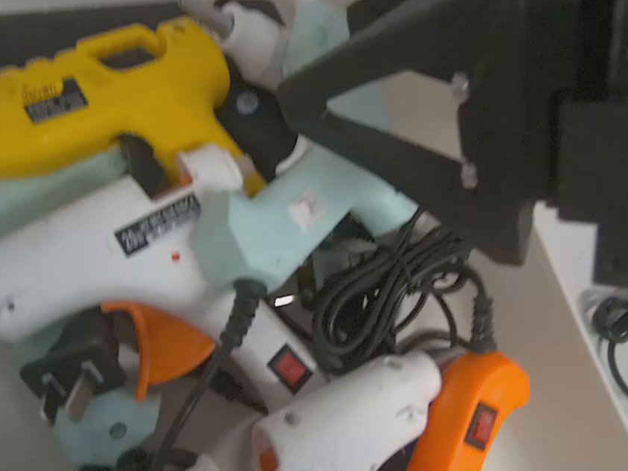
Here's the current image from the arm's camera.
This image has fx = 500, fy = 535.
- Checking: how far is pixel 469,465 from pixel 198,470 in cm? Digits only.
= 10
- Which is at a greater distance from the camera, pixel 230,195 or pixel 455,309?
= pixel 455,309
- Pixel 198,470 or pixel 81,97: which one is nearer the camera?
= pixel 198,470
- Quick check: how far is pixel 115,242 from pixel 101,344 in cm? Digits only.
= 3
